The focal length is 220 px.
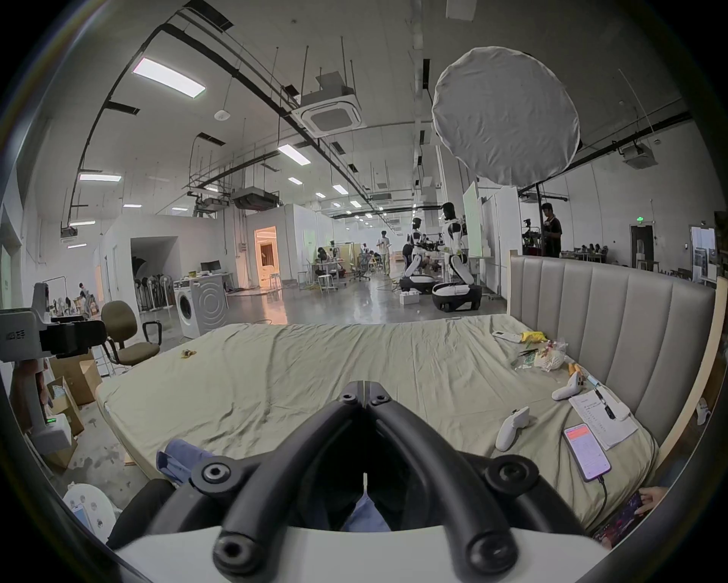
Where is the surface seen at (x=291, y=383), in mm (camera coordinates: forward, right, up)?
(667, -249, -312)

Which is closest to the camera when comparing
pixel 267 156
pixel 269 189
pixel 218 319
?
pixel 218 319

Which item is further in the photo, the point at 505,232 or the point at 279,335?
the point at 505,232

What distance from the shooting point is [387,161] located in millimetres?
6499

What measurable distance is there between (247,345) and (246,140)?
6265 mm

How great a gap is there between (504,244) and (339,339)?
322.7 cm

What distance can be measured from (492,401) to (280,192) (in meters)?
8.216

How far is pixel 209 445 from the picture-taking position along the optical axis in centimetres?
34.9

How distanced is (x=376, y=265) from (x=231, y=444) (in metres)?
6.565

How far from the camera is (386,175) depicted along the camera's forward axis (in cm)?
686.9

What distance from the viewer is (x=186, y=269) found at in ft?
16.898

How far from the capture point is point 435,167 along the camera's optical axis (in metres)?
5.842

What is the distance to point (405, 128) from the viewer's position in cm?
485.9

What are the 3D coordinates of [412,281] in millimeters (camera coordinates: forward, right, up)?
(4146, 944, 212)

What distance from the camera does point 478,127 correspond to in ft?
2.764

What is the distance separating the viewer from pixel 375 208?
6.936m

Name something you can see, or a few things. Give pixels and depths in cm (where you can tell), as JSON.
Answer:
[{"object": "paper sheet", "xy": [603, 419]}, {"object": "padded headboard", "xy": [610, 312]}, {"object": "phone", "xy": [587, 451]}, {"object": "white controller", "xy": [512, 428], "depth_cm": 33.8}]

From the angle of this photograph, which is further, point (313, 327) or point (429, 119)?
point (429, 119)
